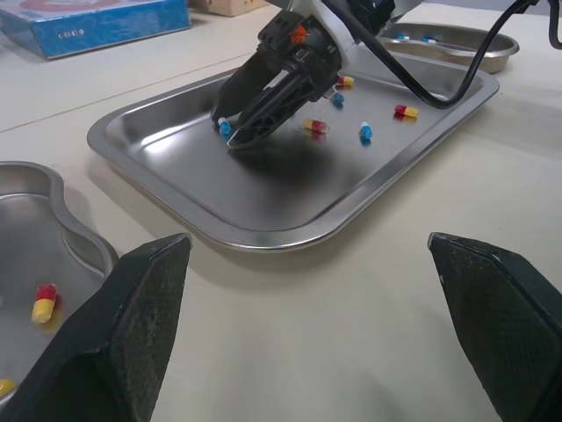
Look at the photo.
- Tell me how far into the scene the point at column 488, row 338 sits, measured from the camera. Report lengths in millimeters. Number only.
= 74
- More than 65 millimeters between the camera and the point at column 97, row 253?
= yes
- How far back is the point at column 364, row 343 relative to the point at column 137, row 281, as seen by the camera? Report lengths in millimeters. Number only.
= 72
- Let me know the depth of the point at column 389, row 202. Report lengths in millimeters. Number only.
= 210
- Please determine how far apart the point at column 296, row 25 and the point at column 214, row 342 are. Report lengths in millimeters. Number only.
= 188
